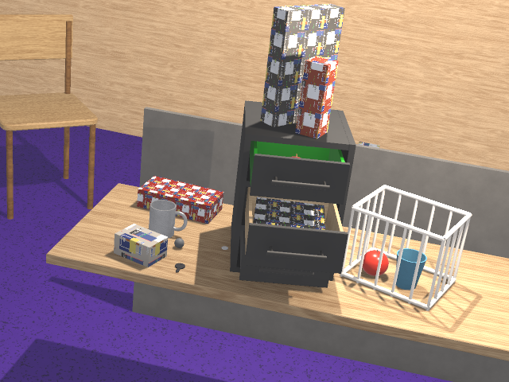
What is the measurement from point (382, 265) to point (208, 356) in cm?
94.7

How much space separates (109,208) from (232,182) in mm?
525

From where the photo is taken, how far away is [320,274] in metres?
2.053

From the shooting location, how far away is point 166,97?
184.17 inches

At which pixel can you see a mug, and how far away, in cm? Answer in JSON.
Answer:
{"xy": [165, 217], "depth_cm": 222.9}

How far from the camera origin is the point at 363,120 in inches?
173.59

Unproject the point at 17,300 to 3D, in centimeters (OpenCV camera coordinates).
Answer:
(-90.6, 41.9, 304.3)

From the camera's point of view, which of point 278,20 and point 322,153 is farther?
point 322,153

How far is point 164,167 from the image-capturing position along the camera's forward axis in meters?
2.800

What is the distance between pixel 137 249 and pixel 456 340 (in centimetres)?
84.3

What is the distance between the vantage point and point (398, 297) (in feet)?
6.846

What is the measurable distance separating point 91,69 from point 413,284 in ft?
10.422

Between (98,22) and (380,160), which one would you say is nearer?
(380,160)

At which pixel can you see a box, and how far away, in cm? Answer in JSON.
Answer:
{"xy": [291, 53], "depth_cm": 198.6}

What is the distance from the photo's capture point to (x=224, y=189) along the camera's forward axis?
2.781 m

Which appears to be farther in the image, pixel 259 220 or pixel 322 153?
pixel 322 153

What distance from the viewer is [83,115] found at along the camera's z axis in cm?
367.6

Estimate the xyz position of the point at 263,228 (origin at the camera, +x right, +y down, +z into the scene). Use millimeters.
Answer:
(21, 87, 1836)

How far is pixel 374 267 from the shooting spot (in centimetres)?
215.5
